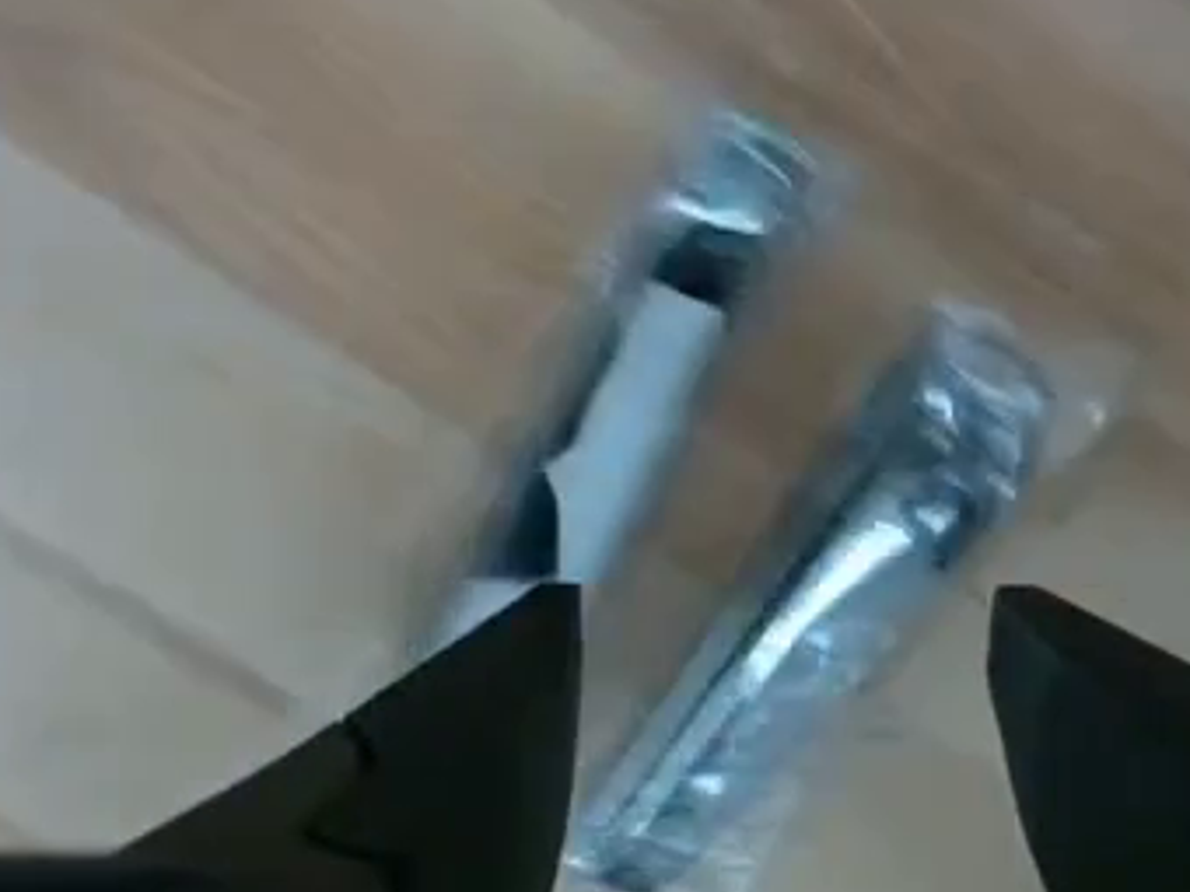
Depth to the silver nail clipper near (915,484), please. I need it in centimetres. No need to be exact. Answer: Approximately 11 cm
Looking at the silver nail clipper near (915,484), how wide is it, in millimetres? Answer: Approximately 18 mm
